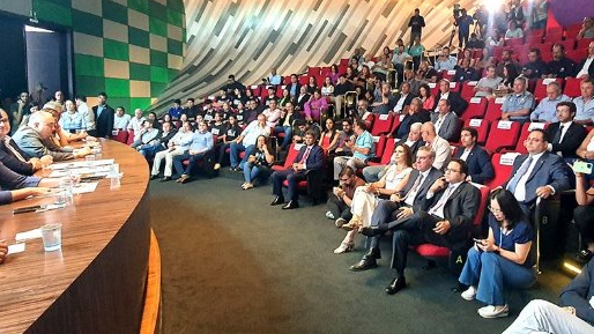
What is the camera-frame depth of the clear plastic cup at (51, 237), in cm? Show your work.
Edges: (51, 224), (51, 251)
Physical span parallel to the image plane ≈ 8.7 cm
Apparent span = 251 − 224 = 27 px
Focal length ≈ 400 px
Distance from the camera = focal length × physical span ÷ apparent span = 400 × 8.7 ÷ 27 = 128.9 cm
